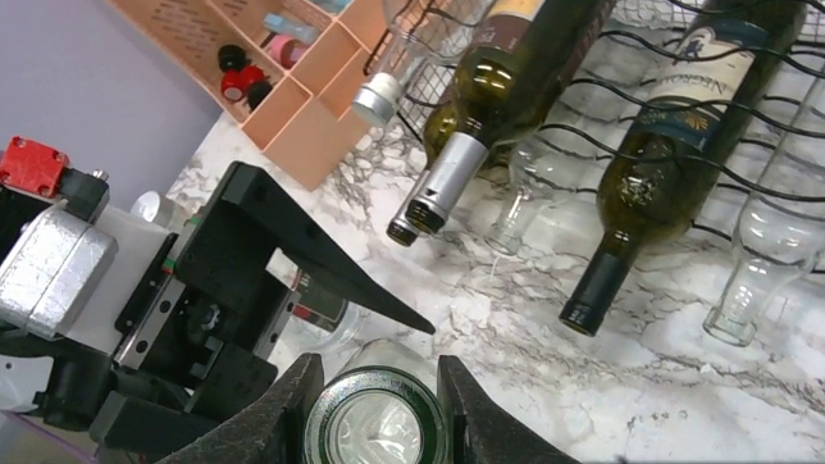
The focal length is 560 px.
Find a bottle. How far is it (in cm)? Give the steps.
Pixel: (652, 192)
Edge pixels: (631, 127), (717, 175)
Apparent size = √((717 − 631)² + (175 − 127)²) = 98 px
Actual size ≈ 6.9 cm
Distance from the camera = focal length × actual size / apparent size = 560 × 6.9 / 98 = 39.4 cm
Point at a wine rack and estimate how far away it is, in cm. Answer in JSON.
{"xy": [766, 130], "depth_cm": 43.8}
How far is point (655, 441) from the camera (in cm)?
39.8
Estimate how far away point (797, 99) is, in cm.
43.3
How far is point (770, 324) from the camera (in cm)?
38.9
